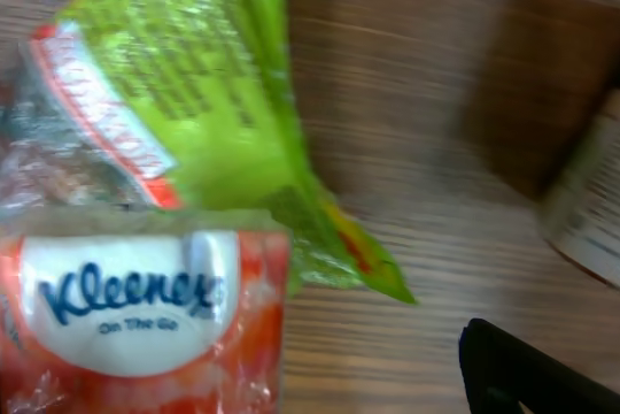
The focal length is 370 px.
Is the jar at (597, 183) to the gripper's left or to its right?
right
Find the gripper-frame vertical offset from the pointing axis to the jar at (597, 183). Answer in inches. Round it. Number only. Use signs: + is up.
1
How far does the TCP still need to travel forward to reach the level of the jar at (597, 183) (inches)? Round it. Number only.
2
